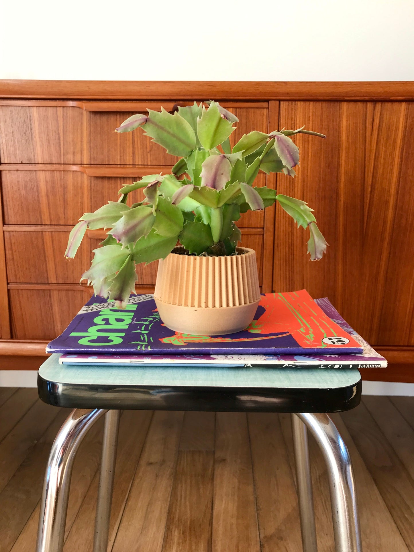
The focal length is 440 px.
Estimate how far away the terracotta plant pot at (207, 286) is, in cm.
47.1
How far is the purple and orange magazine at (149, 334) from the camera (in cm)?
47.8
